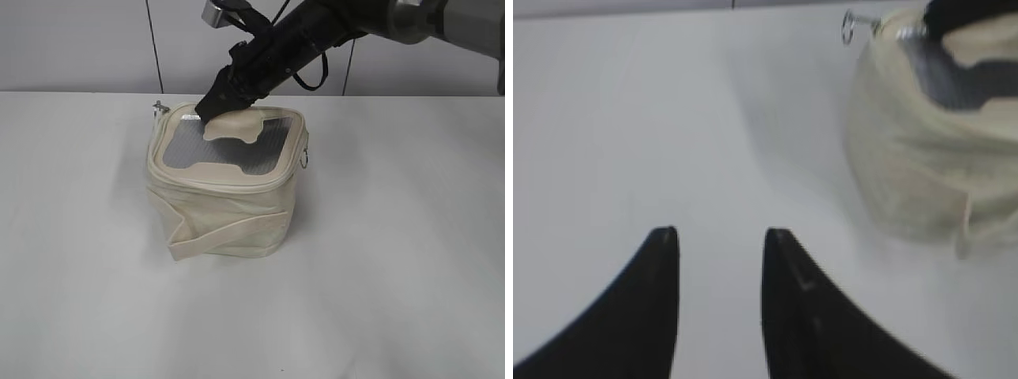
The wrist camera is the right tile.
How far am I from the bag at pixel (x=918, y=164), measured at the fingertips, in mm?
Straight-line range from the fingertips to the bag at pixel (x=918, y=164): 309 mm.
